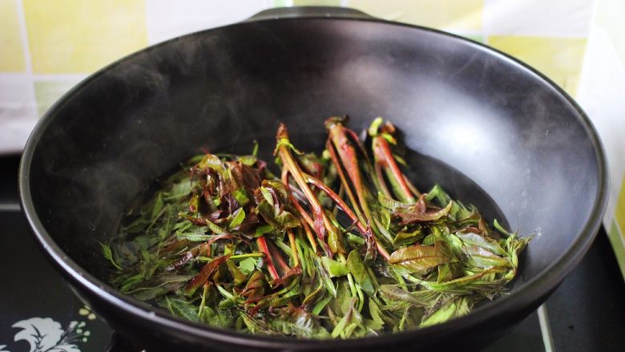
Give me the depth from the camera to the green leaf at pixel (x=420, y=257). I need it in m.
Approximately 0.560 m.

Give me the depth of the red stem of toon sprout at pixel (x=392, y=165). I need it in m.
Approximately 0.645 m.

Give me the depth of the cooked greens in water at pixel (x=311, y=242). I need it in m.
Approximately 0.587 m.

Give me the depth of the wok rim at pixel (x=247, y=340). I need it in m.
Approximately 0.448 m.

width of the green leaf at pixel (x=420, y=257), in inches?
That'd be about 0.6 in.

